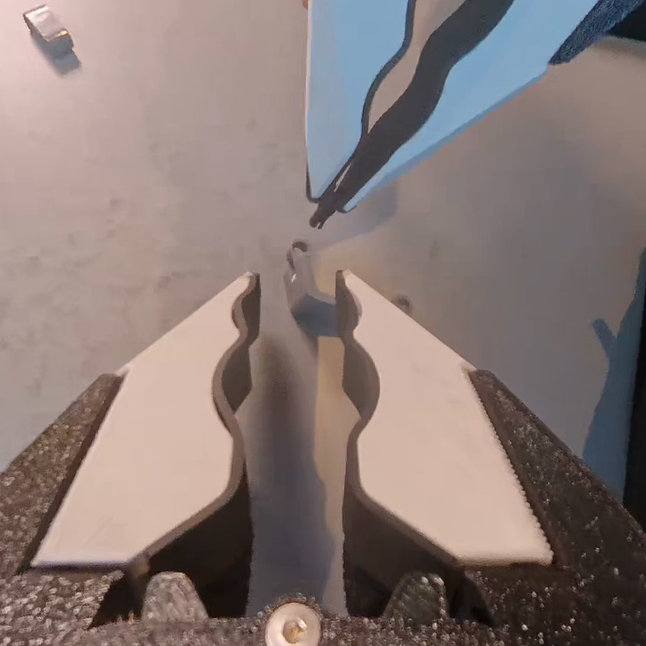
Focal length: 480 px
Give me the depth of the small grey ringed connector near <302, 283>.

around 6.8 in

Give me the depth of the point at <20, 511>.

around 2.6 in

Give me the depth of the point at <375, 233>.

around 7.4 in

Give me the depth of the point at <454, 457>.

around 3.1 in

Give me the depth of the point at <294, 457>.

around 6.3 in

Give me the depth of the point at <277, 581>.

around 5.9 in

